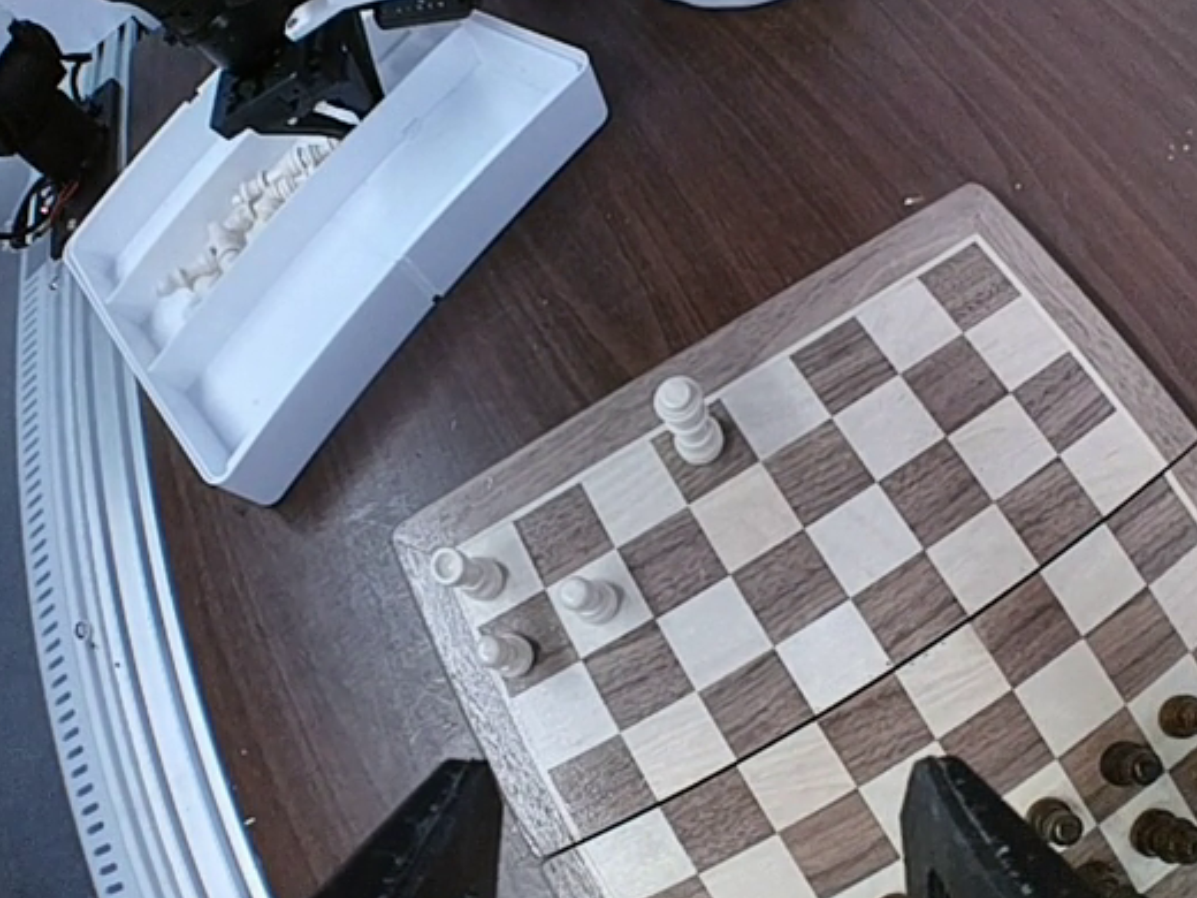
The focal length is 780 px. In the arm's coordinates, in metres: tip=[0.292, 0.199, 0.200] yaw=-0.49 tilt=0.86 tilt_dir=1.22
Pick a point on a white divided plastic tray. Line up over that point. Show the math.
White divided plastic tray: pixel (489, 104)
Going straight down, the gripper lands at: (780, 756)
Gap right in the image ≈ -0.142 m
Gap up in the image ≈ 0.329 m
Image right, in the arm's axes = (cos(yaw), sin(yaw)) = (cos(-0.49), sin(-0.49)) = (0.882, -0.471)
Image up, in the arm's axes = (-sin(yaw), cos(yaw)) = (0.471, 0.882)
Move = gap right × image right + gap up × image up = -0.142 × (0.882, -0.471) + 0.329 × (0.471, 0.882) = (0.030, 0.357) m
Goal = tip + move = (0.292, 0.199) + (0.030, 0.357) = (0.322, 0.556) m
Length of the move = √(0.030² + 0.357²) = 0.358 m
Lined up before the move (within 0.02 m)? 0.358 ≥ 0.02, so no
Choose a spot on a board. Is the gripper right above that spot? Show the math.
Board: pixel (940, 544)
Going straight down, the gripper lands at: (780, 756)
Gap right in the image ≈ 0.059 m
Gap up in the image ≈ 0.069 m
Image right, in the arm's axes = (cos(yaw), sin(yaw)) = (cos(-0.49), sin(-0.49)) = (0.882, -0.471)
Image up, in the arm's axes = (-sin(yaw), cos(yaw)) = (0.471, 0.882)
Move = gap right × image right + gap up × image up = 0.059 × (0.882, -0.471) + 0.069 × (0.471, 0.882) = (0.085, 0.033) m
Goal = tip + move = (0.292, 0.199) + (0.085, 0.033) = (0.377, 0.232) m
Length of the move = √(0.085² + 0.033²) = 0.091 m
Lined up (within 0.02 m)? 0.091 ≥ 0.02, so no
